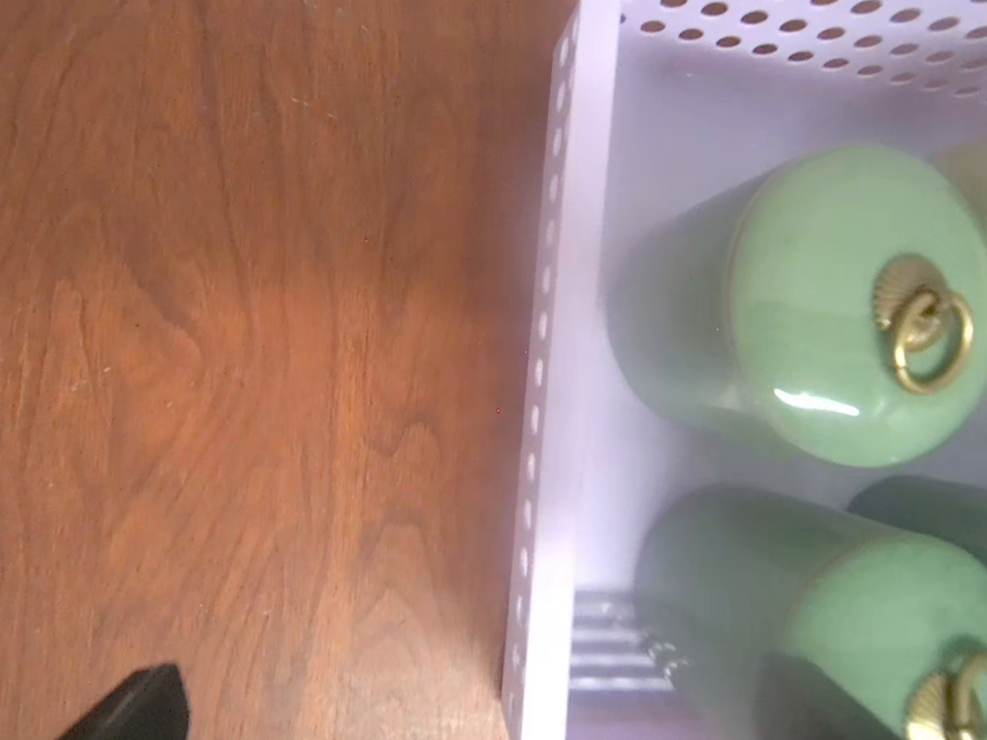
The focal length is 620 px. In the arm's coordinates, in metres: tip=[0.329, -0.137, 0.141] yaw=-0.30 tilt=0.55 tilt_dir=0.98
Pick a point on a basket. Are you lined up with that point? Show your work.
Basket: pixel (793, 18)
Spot straight below the gripper: (414, 497)
Error right in the image: about 0.132 m
Error up in the image: about 0.159 m
Image right, in the arm's axes = (cos(yaw), sin(yaw)) = (cos(-0.30), sin(-0.30)) = (0.955, -0.296)
Image up, in the arm's axes = (-sin(yaw), cos(yaw)) = (0.296, 0.955)
Move = error right * image right + error up * image up = 0.132 * (0.955, -0.296) + 0.159 * (0.296, 0.955) = (0.173, 0.113) m
New position = tip + move = (0.329, -0.137) + (0.173, 0.113) = (0.502, -0.024) m
Length of the move = sqrt(0.173^2 + 0.113^2) = 0.207 m
Lined up (within 0.02 m)? 0.207 >= 0.02, so no
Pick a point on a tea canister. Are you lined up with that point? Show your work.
Tea canister: pixel (769, 575)
Spot straight below the gripper: (414, 497)
Error right in the image: about 0.093 m
Error up in the image: about -0.010 m
Image right, in the arm's axes = (cos(yaw), sin(yaw)) = (cos(-0.30), sin(-0.30)) = (0.955, -0.296)
Image up, in the arm's axes = (-sin(yaw), cos(yaw)) = (0.296, 0.955)
Move = error right * image right + error up * image up = 0.093 * (0.955, -0.296) + (-0.010) * (0.296, 0.955) = (0.086, -0.037) m
New position = tip + move = (0.329, -0.137) + (0.086, -0.037) = (0.415, -0.174) m
Length of the move = sqrt(0.086^2 + (-0.037)^2) = 0.094 m
Lined up (within 0.02 m)? 0.094 >= 0.02, so no
